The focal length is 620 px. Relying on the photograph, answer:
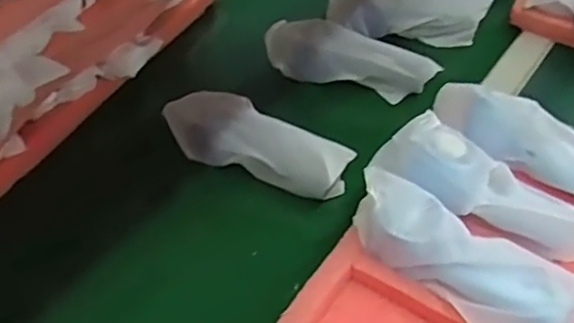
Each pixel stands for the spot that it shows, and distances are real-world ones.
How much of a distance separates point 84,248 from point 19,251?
0.246ft

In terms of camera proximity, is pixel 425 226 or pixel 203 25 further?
pixel 203 25

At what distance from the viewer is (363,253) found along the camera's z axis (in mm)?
512

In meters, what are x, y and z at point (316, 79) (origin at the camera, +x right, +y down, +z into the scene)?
(0.034, -0.096, 0.714)

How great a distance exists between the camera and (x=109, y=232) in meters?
0.770

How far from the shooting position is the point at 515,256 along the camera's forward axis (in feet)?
1.512

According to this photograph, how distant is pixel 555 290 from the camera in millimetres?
452

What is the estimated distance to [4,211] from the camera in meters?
0.709

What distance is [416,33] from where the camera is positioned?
2.569ft

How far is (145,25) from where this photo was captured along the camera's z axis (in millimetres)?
735

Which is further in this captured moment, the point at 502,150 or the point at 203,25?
the point at 203,25

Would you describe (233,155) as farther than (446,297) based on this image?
Yes

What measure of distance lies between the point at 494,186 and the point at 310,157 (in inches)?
6.49

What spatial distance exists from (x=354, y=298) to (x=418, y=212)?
3.39 inches

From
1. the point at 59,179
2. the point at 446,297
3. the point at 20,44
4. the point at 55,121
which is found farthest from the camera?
the point at 59,179

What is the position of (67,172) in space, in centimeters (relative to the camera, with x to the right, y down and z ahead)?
(-26.8, 1.3, 75.0)

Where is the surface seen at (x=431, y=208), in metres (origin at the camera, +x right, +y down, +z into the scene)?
(0.116, 0.038, 0.497)

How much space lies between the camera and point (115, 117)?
0.770 meters

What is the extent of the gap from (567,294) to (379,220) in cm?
14.5

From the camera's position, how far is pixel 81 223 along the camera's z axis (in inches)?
29.70

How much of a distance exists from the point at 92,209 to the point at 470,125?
461 millimetres

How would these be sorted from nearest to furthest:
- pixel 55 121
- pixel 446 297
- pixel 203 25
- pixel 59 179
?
pixel 446 297 < pixel 55 121 < pixel 59 179 < pixel 203 25

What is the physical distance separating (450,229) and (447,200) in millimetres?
38
